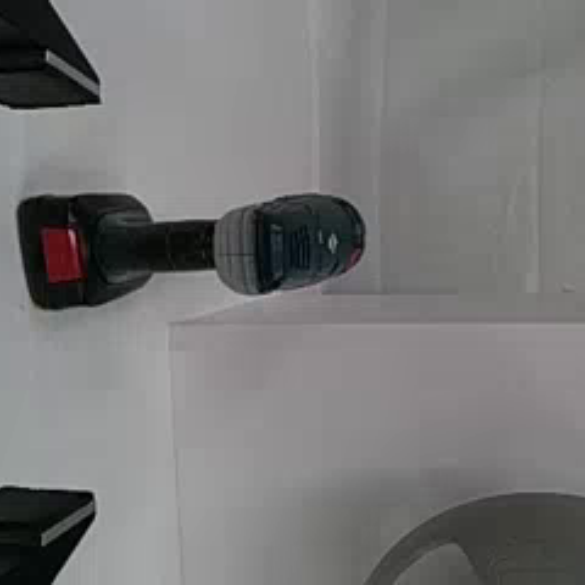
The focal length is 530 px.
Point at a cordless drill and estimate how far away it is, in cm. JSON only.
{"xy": [281, 244], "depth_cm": 24.2}
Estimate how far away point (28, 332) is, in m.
0.29
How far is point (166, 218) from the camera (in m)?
0.44
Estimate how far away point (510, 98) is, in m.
0.93
